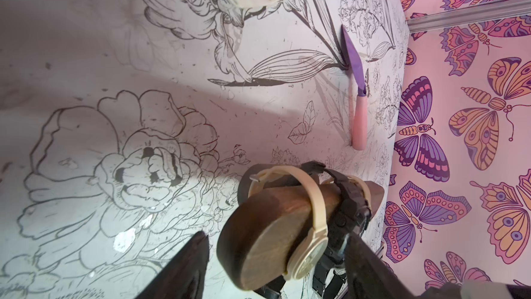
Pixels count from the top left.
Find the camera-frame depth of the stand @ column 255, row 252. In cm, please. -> 9.3
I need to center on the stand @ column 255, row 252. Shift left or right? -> left
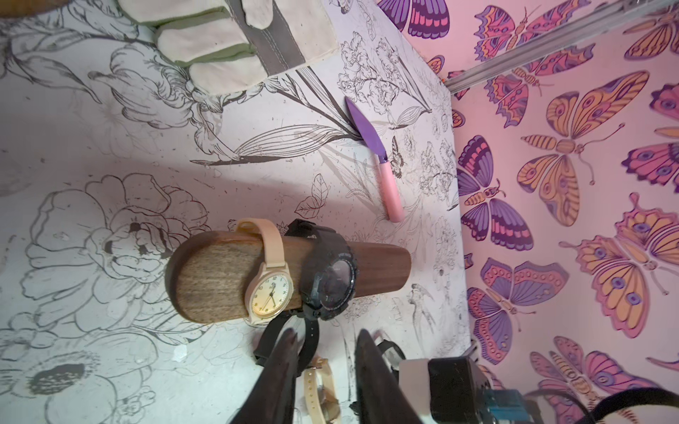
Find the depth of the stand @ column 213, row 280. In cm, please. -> 13.5
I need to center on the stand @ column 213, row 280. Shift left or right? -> left
